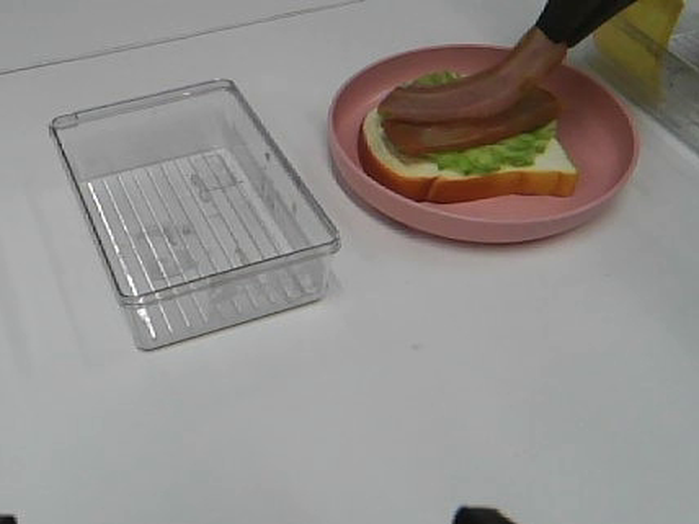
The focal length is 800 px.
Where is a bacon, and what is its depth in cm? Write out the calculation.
Pixel: (538, 106)
Edge pixels: (391, 141), (558, 105)
Apparent span = √((558 - 391)² + (141 - 105)²) = 171 px
Physical span ≈ 12.1 cm
Depth = focal length × physical span / apparent span = 800 × 12.1 / 171 = 56.6 cm
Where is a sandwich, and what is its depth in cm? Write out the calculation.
Pixel: (505, 154)
Edge pixels: (359, 152), (557, 140)
Apparent span = √((557 - 359)² + (152 - 140)²) = 198 px
Physical span ≈ 13.3 cm
Depth = focal length × physical span / apparent span = 800 × 13.3 / 198 = 53.7 cm
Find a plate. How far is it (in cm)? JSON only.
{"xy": [596, 126], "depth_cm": 57.8}
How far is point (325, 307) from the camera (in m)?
0.496
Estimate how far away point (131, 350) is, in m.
0.476
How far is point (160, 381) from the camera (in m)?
0.460
